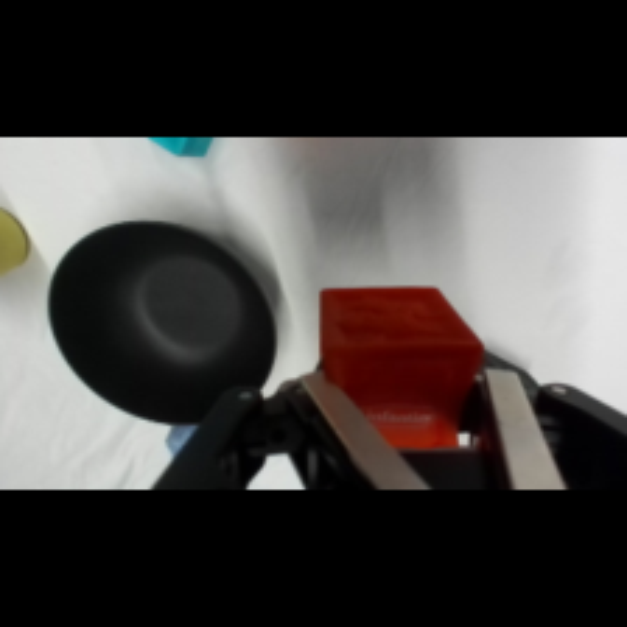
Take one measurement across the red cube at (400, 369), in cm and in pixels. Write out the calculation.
Real size ≈ 5.0 cm
Edge pixels: (326, 369), (477, 369)
Size in pixels = 477 − 326 = 151 px
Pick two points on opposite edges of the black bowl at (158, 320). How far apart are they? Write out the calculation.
Real size ≈ 15.8 cm
Edge pixels: (76, 369), (242, 271)
Size in pixels = √((242 − 76)² + (369 − 271)²) = 193 px
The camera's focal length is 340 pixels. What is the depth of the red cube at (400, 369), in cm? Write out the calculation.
Distance from the camera = focal length × real size ÷ size in pixels = 340 × 5.0 ÷ 151 = 11.3 cm
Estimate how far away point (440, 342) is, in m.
0.11
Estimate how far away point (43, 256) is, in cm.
30.5
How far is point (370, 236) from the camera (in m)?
0.29
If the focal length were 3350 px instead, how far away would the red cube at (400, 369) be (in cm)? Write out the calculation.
Distance from the camera = focal length × real size ÷ size in pixels = 3350 × 5.0 ÷ 151 = 110.9 cm
